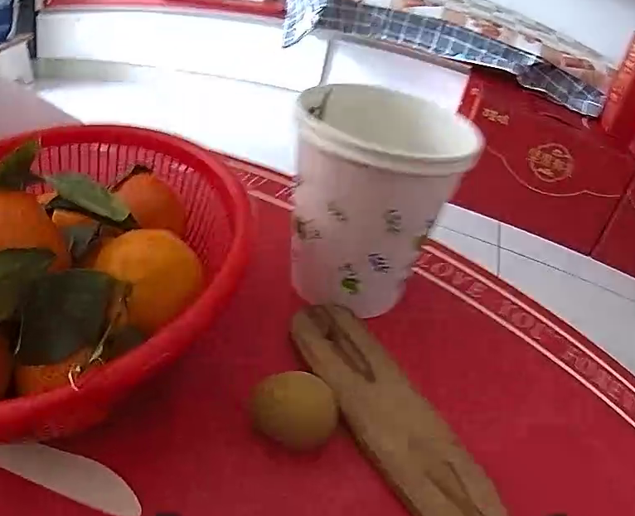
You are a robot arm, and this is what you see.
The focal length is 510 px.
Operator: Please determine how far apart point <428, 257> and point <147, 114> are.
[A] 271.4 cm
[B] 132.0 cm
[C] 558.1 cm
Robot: [B] 132.0 cm
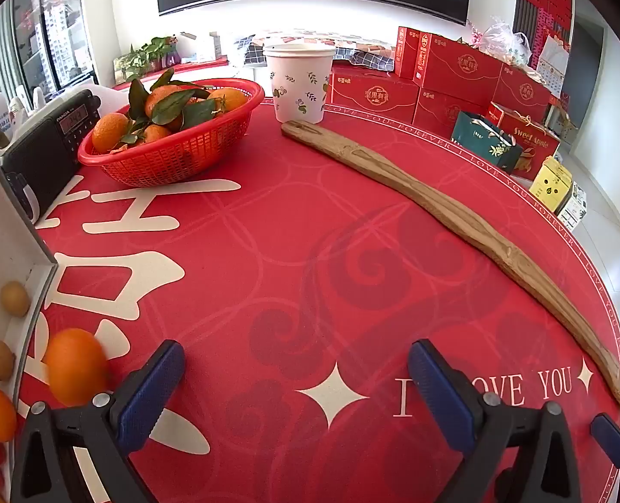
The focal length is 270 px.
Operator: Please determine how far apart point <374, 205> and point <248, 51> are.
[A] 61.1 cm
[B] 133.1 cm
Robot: [B] 133.1 cm
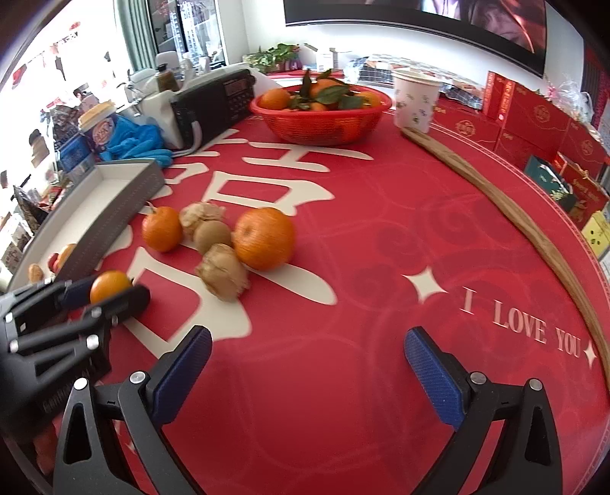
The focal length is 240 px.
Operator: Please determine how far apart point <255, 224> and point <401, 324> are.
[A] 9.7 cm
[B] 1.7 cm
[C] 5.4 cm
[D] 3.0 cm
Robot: [A] 9.7 cm
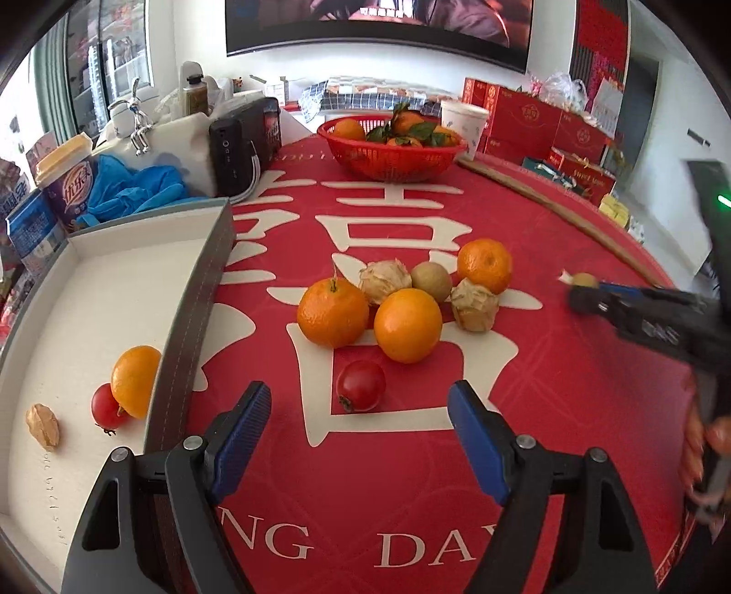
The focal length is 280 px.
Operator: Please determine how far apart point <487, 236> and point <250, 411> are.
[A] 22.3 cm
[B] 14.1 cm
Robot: [A] 22.3 cm
